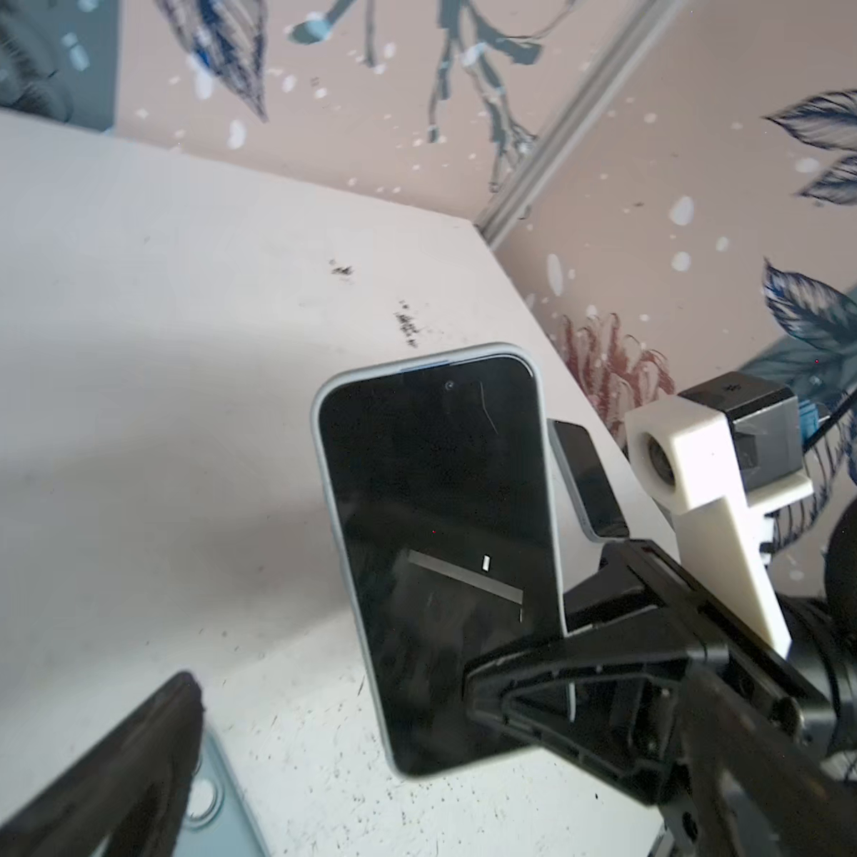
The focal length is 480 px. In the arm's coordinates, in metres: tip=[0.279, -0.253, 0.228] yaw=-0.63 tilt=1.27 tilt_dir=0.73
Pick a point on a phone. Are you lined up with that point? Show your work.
Phone: pixel (429, 433)
Going straight down, the gripper lands at: (171, 810)
Offset right in the image ≈ 0.006 m
Offset up in the image ≈ 0.074 m
Image right, in the arm's axes = (cos(yaw), sin(yaw)) = (cos(-0.63), sin(-0.63)) = (0.808, -0.589)
Image up, in the arm's axes = (-sin(yaw), cos(yaw)) = (0.589, 0.808)
Move = offset right × image right + offset up × image up = 0.006 × (0.808, -0.589) + 0.074 × (0.589, 0.808) = (0.048, 0.056) m
New position = tip + move = (0.279, -0.253) + (0.048, 0.056) = (0.327, -0.197) m
Distance to move = √(0.048² + 0.056²) = 0.074 m
Lined up (within 0.02 m)? 0.074 ≥ 0.02, so no
